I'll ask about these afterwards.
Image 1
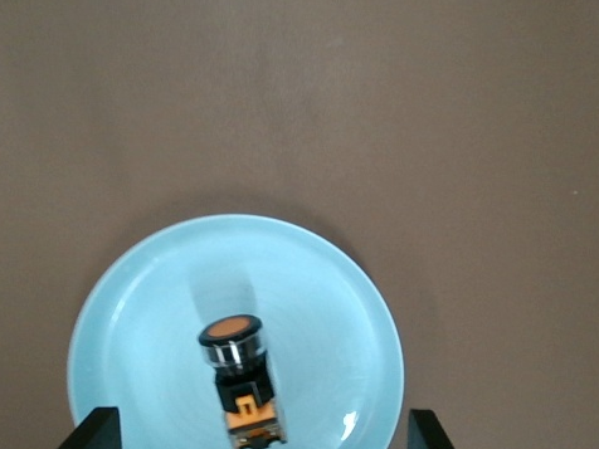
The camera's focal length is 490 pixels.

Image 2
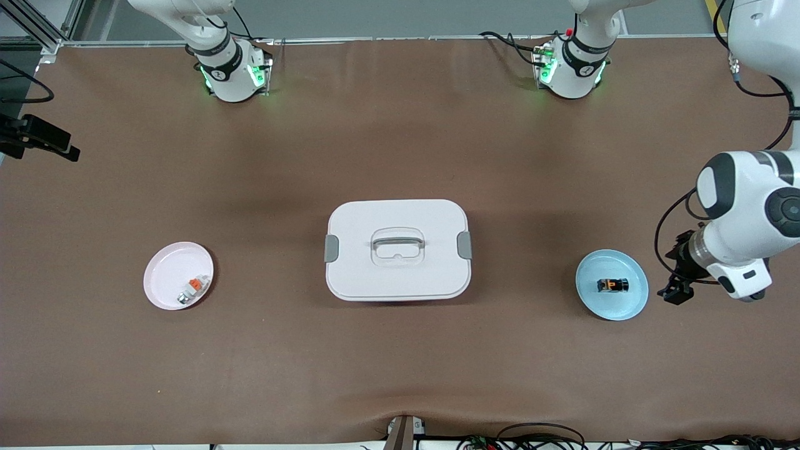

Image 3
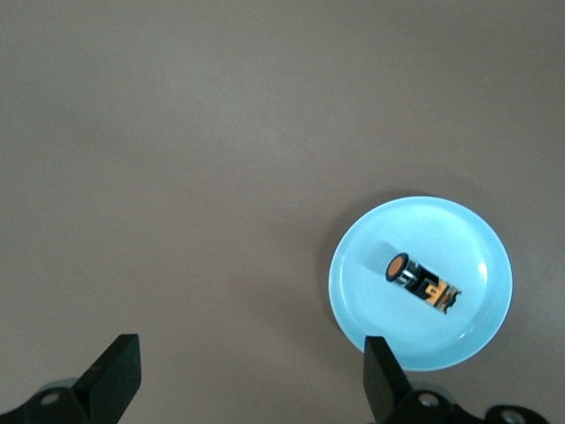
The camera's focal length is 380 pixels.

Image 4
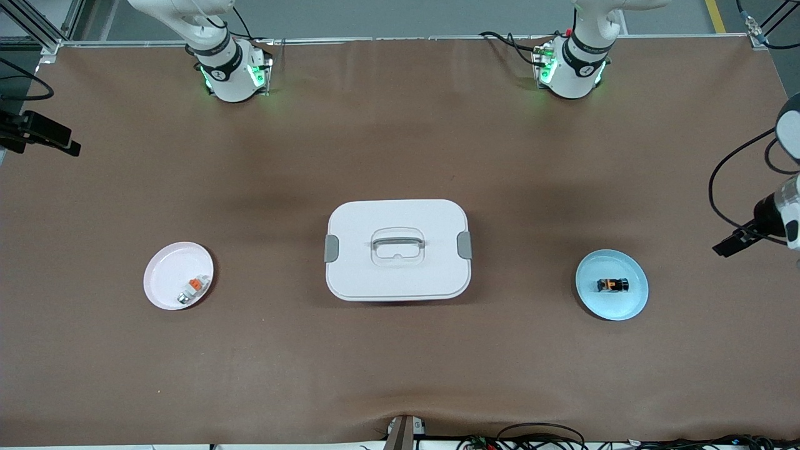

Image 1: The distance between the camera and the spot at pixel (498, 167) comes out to 288 millimeters.
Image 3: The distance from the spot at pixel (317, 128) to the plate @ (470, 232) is 196 millimeters.
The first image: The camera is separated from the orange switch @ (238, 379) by 249 millimeters.
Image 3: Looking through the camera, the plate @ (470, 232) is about 401 millimeters away.
